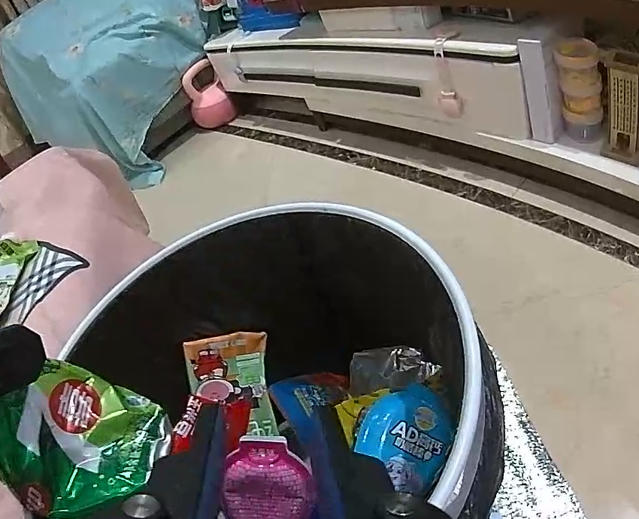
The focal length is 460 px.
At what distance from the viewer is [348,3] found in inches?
37.74

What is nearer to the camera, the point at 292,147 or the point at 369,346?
the point at 369,346

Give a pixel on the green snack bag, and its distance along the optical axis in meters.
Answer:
(72,429), 0.175 meters

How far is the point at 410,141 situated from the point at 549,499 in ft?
3.177

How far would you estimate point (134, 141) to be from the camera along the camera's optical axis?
1555 millimetres

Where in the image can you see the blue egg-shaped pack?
[407, 441]

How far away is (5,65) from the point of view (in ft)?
5.779

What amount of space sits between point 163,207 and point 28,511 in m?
1.352

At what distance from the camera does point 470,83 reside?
86.6cm

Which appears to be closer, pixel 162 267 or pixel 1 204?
pixel 162 267

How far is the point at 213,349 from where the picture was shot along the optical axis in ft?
0.808

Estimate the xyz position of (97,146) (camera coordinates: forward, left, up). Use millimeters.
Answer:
(1525, 799, 432)

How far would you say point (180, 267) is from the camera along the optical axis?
24.3 cm

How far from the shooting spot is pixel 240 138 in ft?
5.133

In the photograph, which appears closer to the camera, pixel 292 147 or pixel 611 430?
pixel 611 430

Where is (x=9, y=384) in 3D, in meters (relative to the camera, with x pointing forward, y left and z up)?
(0.111, 0.091, -0.036)

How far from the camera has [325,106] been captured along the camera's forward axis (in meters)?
1.274

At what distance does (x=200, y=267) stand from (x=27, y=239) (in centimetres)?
26.2

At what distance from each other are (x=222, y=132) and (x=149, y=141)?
279mm
